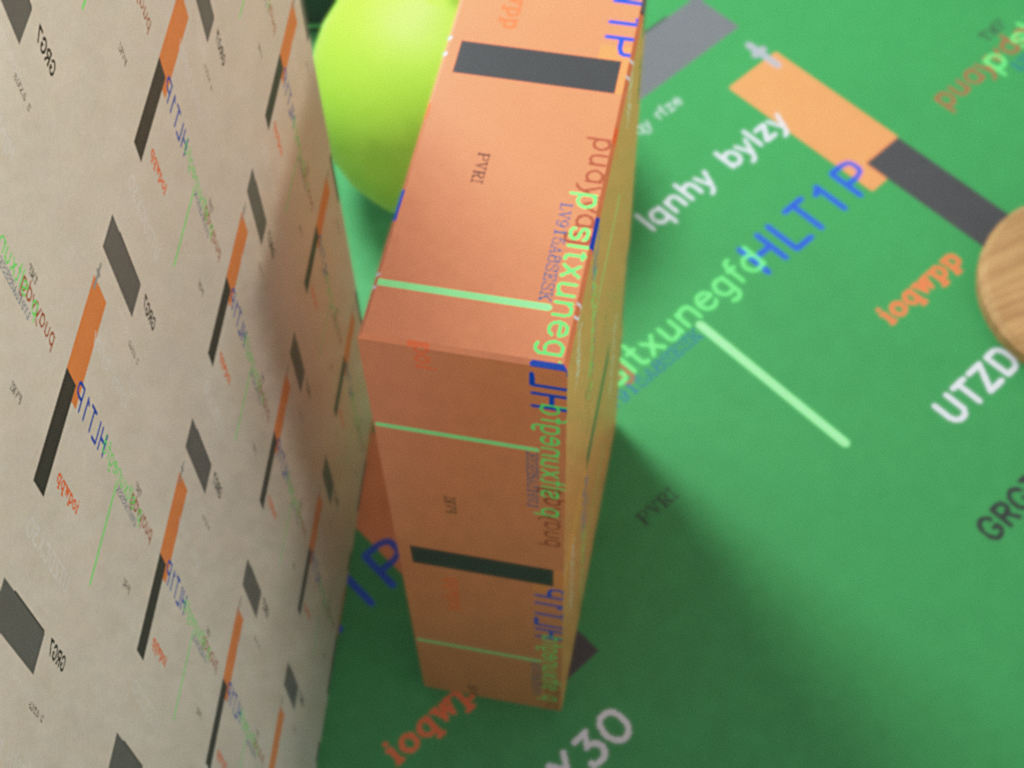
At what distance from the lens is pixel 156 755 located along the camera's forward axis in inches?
9.47

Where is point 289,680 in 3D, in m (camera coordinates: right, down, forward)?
(-0.051, 0.067, 0.342)

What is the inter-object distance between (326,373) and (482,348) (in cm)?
11.5

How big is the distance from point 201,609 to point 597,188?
4.02 inches

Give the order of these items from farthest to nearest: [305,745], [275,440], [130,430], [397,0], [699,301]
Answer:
[699,301], [397,0], [305,745], [275,440], [130,430]

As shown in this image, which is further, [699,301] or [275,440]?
[699,301]

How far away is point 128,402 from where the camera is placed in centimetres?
21.5

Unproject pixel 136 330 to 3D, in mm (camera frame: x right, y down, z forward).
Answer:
(-54, -8, 216)

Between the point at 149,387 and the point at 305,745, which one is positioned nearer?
the point at 149,387

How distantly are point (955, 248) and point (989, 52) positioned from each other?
8.6cm

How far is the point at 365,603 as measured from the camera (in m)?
0.407

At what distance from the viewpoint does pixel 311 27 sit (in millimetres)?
519

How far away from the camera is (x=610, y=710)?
39.0 centimetres

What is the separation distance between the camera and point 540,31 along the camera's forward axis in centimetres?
29.1

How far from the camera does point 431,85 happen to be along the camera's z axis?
0.415 metres

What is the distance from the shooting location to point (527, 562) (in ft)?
1.040

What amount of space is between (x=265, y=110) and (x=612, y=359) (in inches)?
4.80

